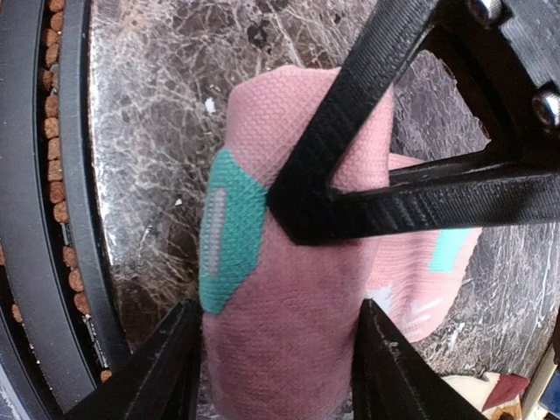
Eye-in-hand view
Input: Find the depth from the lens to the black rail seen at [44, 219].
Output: 8.1 centimetres
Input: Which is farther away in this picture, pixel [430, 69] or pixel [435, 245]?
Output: Pixel [430, 69]
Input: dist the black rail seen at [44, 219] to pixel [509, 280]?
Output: 27.3 centimetres
